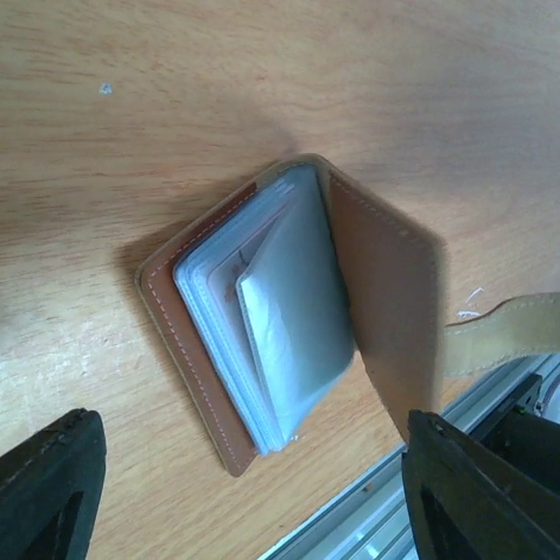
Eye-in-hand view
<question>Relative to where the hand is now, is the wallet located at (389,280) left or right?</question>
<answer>Right</answer>
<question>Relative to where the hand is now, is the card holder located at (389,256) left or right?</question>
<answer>Right</answer>
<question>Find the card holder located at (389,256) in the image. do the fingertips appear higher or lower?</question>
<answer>Lower</answer>
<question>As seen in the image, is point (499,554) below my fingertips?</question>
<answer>Yes</answer>
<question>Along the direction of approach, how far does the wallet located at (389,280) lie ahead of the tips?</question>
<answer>Approx. 2.0 in</answer>
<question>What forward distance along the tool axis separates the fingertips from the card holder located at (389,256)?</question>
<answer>Approx. 2.0 in</answer>
